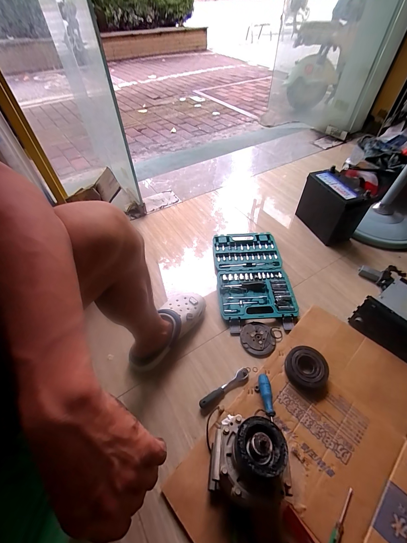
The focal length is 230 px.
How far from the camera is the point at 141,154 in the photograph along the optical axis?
175.0cm

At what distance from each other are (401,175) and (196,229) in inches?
32.19

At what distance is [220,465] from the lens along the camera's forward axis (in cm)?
41.1

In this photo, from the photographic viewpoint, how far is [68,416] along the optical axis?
6.78 inches

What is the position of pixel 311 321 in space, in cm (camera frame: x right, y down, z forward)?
(32.3, 15.1, 69.4)

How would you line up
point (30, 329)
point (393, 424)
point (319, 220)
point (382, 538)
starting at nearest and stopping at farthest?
point (30, 329)
point (382, 538)
point (393, 424)
point (319, 220)

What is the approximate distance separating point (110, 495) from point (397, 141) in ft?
5.758

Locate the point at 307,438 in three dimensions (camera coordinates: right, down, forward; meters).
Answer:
(0.236, 0.379, 0.529)

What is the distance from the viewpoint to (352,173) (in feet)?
3.437

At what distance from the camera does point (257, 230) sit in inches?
40.36

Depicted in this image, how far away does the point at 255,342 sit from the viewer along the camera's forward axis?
0.674m

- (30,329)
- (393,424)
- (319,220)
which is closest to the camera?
(30,329)

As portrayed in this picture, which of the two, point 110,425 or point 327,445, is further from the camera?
point 327,445

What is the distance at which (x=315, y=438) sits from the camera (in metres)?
0.528

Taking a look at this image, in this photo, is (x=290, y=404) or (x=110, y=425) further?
(x=290, y=404)

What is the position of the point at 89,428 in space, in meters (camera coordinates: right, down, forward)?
(-0.088, 0.121, 0.179)

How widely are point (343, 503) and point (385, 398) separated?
9.85 inches

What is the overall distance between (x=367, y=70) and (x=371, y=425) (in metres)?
2.026

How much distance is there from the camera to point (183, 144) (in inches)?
73.59

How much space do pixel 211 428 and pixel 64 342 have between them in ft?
1.588

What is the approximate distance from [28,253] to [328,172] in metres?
1.043

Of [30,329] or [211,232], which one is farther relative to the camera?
[211,232]

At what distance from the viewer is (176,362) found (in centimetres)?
65.8
